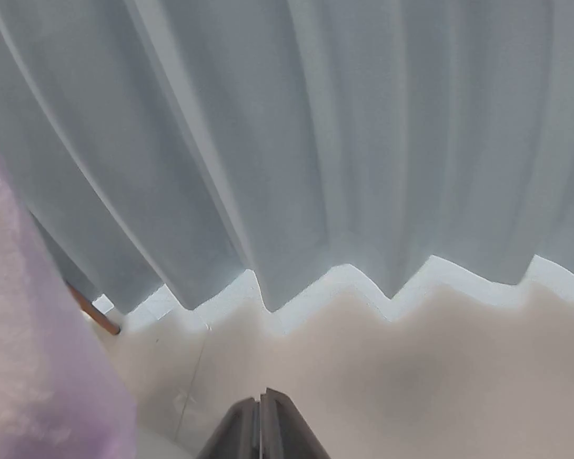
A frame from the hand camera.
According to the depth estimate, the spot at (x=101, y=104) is 0.302 m from the camera.
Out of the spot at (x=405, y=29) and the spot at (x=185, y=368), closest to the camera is the spot at (x=405, y=29).
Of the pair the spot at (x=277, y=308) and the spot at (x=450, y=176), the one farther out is the spot at (x=277, y=308).
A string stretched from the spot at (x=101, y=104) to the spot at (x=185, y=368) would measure 0.472 m.
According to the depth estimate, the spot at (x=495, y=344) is 0.365 m from the camera.
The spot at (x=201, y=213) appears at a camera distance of 0.458 m.
